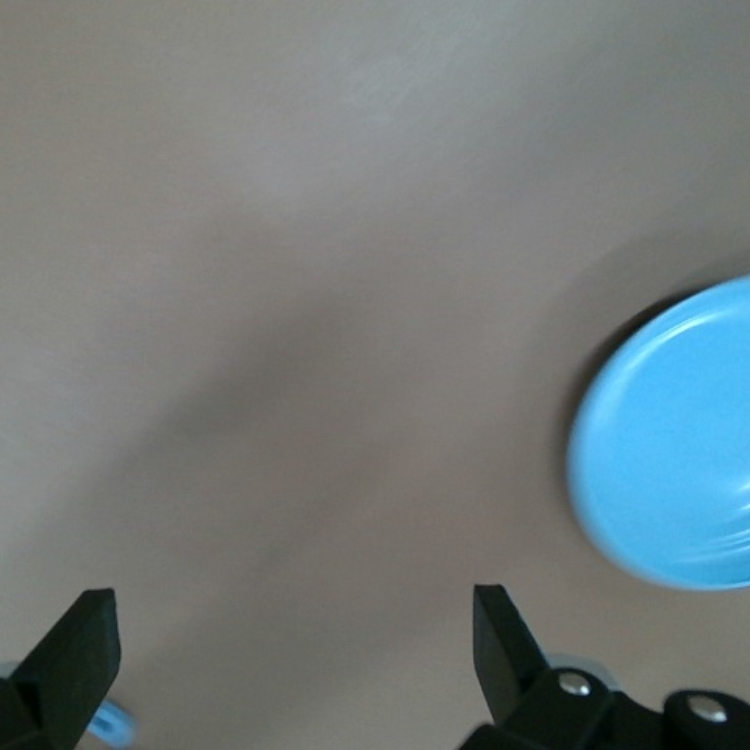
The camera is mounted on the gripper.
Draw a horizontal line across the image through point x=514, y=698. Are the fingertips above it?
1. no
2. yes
2
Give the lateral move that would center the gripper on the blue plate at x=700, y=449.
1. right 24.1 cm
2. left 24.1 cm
1
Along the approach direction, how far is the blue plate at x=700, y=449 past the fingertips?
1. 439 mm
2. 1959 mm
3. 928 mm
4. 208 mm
4
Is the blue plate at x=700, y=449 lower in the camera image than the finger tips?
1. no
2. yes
1
